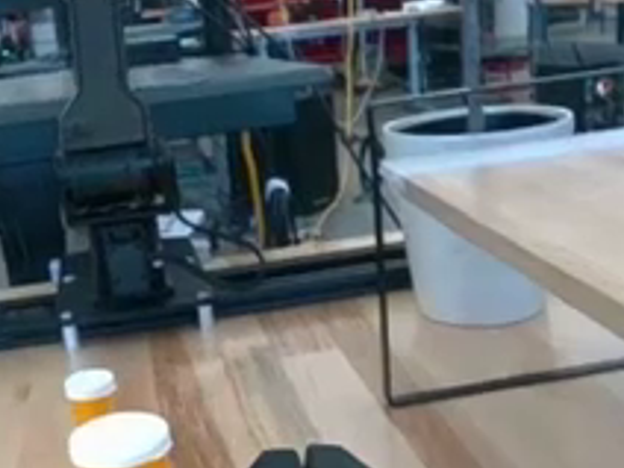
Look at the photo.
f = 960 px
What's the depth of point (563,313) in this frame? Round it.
71 centimetres
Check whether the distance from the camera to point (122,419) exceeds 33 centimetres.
yes
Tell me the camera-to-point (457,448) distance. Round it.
52 centimetres
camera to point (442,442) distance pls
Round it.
53 centimetres
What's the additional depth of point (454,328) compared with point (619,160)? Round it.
20 centimetres
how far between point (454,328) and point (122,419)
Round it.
33 centimetres
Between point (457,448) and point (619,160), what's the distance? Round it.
17 centimetres
